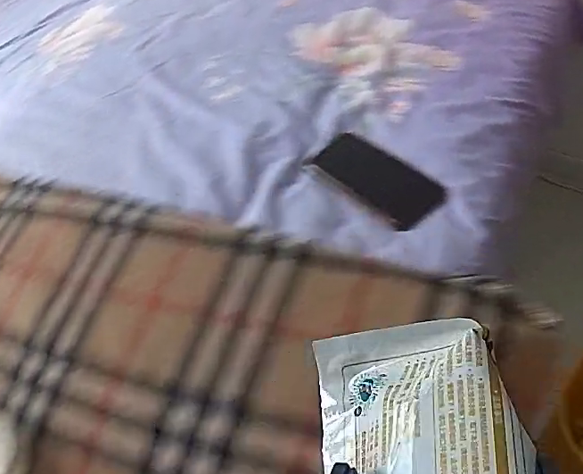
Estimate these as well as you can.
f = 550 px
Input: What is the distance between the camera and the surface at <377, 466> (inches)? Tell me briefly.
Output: 4.3 in or so.
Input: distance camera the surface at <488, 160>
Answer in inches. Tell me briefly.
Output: That's 23.0 in.
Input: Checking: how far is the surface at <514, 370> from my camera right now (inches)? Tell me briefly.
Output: About 7.4 in from the camera.
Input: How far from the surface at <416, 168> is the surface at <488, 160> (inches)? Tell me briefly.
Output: Approximately 3.2 in.
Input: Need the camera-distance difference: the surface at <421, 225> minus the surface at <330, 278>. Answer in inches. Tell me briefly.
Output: Looks like 12.8 in.
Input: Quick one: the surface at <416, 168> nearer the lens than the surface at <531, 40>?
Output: Yes
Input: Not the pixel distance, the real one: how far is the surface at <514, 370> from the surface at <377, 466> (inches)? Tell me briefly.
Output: 4.0 in or so.
